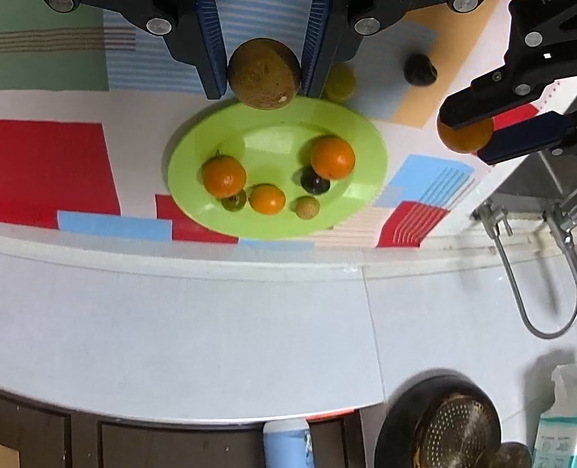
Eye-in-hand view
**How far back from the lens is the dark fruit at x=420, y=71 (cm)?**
The dark fruit at x=420, y=71 is at a depth of 21.9 cm.

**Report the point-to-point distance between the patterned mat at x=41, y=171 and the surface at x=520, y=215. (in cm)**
The patterned mat at x=41, y=171 and the surface at x=520, y=215 sit about 77.7 cm from each other.

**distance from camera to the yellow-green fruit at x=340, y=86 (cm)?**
The yellow-green fruit at x=340, y=86 is at a depth of 22.4 cm.

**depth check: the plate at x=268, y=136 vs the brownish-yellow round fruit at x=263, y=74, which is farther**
When the plate at x=268, y=136 and the brownish-yellow round fruit at x=263, y=74 are compared by camera distance, the farther is the plate.

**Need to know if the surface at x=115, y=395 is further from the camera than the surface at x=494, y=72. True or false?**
True.

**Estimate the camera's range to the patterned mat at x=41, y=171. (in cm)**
The depth at the patterned mat at x=41, y=171 is 28.6 cm.

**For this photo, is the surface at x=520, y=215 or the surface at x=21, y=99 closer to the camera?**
Out of the surface at x=520, y=215 and the surface at x=21, y=99, closest to the camera is the surface at x=21, y=99.

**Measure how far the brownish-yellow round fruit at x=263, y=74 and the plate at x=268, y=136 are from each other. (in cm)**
In the real scene, the brownish-yellow round fruit at x=263, y=74 and the plate at x=268, y=136 are separated by 19.0 cm, point to point.

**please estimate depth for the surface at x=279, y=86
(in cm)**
The range from the camera to the surface at x=279, y=86 is 10.2 cm.

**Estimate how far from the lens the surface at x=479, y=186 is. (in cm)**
The surface at x=479, y=186 is at a depth of 41.7 cm.

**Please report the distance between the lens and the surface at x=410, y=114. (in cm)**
From where the picture was taken, the surface at x=410, y=114 is about 28.3 cm away.

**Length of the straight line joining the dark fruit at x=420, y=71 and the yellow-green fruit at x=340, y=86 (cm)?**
Measured in 3D, the distance from the dark fruit at x=420, y=71 to the yellow-green fruit at x=340, y=86 is 6.6 cm.

